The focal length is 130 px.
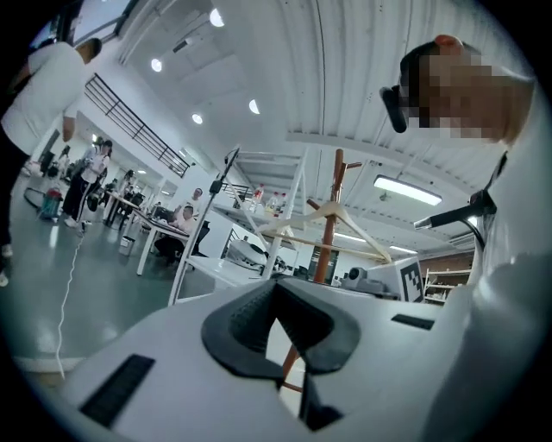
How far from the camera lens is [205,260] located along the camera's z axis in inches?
37.94

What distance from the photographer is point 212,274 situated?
2.377 feet

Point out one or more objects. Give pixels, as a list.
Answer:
- pale wooden clothes hanger [365,236]
- red-brown wooden coat rack [326,250]

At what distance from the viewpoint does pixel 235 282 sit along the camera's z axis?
705mm
